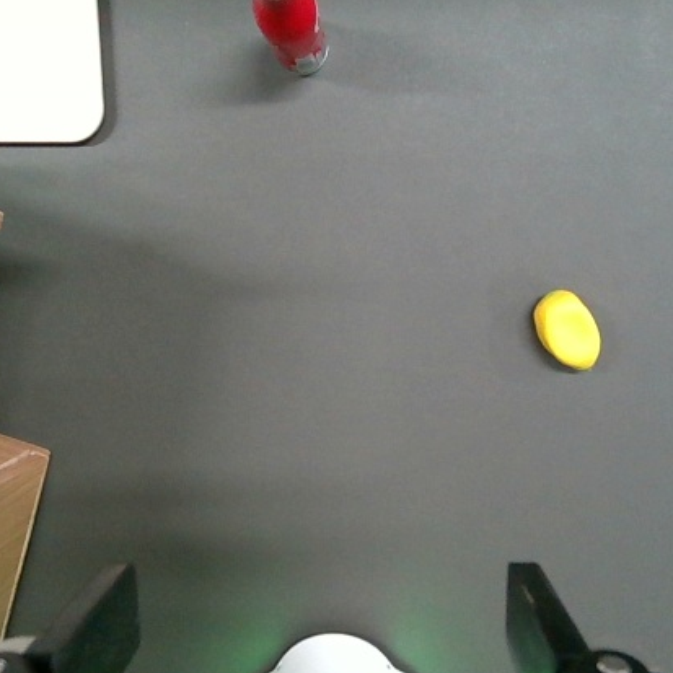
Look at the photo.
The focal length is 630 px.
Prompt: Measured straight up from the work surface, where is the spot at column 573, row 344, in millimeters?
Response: 32 millimetres

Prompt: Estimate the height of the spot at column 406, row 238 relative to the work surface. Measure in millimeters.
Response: 0 millimetres

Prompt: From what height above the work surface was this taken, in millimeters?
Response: 649 millimetres

